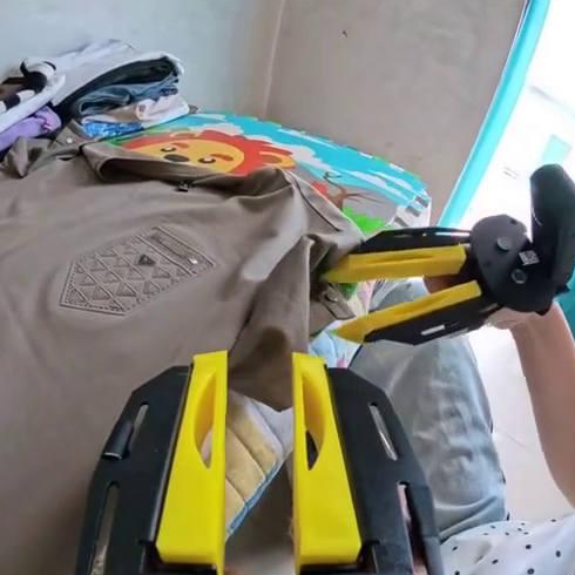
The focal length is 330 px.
Can you estimate how far pixel column 501, row 425 is from pixel column 196, row 81, in inches? Answer: 79.8
Is it pixel column 196, row 81 or pixel column 512, row 446 that's closer to the camera? Answer: pixel column 512, row 446
Of pixel column 168, row 135 and pixel column 338, row 78, which sits deeper in the scene? Answer: pixel column 338, row 78
